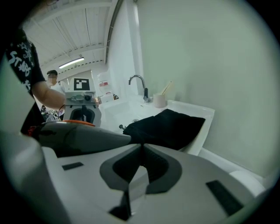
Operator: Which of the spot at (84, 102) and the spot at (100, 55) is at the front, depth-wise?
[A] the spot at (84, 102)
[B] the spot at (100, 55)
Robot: [A]
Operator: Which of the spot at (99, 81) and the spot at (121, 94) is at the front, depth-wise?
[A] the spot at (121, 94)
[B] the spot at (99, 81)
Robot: [B]
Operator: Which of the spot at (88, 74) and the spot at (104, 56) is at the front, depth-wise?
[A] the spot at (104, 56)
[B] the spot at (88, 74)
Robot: [A]
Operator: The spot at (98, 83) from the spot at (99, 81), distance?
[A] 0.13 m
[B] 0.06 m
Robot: [B]
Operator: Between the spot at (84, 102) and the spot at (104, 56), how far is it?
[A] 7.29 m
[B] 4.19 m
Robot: [B]
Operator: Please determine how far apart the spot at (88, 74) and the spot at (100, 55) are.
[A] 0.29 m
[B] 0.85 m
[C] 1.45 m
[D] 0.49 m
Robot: [C]
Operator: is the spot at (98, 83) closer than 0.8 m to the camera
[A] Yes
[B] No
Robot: [B]
